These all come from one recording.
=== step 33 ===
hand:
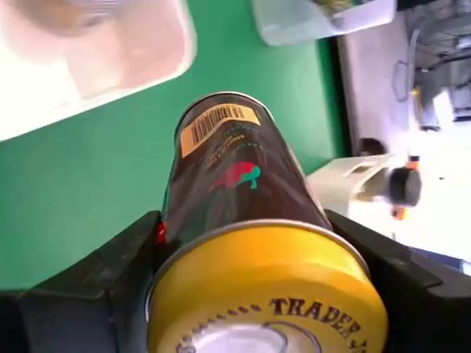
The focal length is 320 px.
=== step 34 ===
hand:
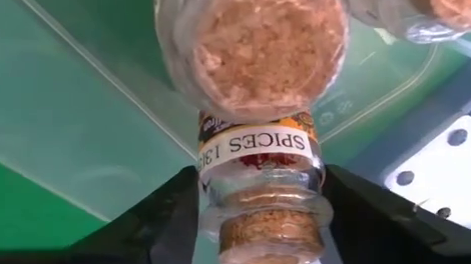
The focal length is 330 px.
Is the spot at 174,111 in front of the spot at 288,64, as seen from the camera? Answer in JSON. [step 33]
{"estimate": true}
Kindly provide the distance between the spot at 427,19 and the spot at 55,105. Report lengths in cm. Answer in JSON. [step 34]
{"estimate_cm": 12.1}
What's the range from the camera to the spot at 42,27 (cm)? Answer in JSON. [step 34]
{"estimate_cm": 10.4}
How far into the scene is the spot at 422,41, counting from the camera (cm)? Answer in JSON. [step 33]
{"estimate_cm": 266.2}
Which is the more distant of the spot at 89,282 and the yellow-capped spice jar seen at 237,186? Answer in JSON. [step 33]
{"estimate": "yellow-capped spice jar seen at 237,186"}
